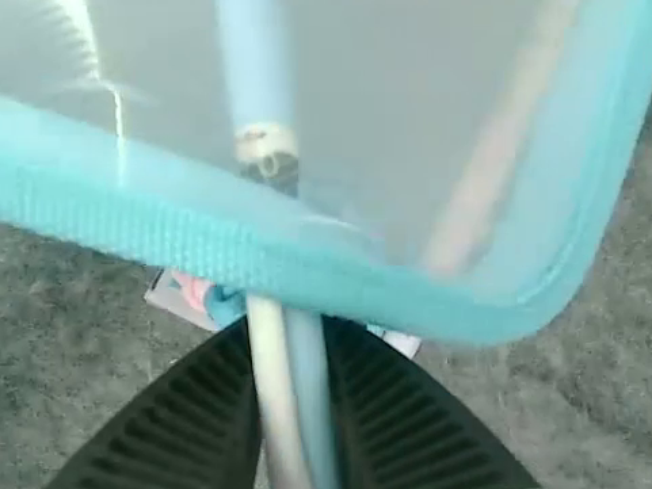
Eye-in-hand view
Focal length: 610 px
Give the depth of the blue pen at (275, 371) relative to the camera. Use millimetres. A rough figure will do. Answer: about 109 mm
Give the depth of the surface at (82, 270) relative to the camera. Use millimetres. A rough figure will do. Answer: about 210 mm
Give the depth of the surface at (56, 179) relative to the camera. Use millimetres. A rough figure will do. Answer: about 95 mm
Give the depth of the surface at (438, 358) relative to the camera. Use millimetres. A rough figure will do. Answer: about 214 mm
Give the depth of the surface at (373, 468) relative to the camera. Use millimetres. A rough figure will do. Answer: about 91 mm
Give the depth of the surface at (649, 277) relative to the camera. Use millimetres. A rough figure will do. Answer: about 197 mm
Give me the range from the camera to the surface at (90, 362). Use millimetres. A rough figure will do. Answer: about 224 mm
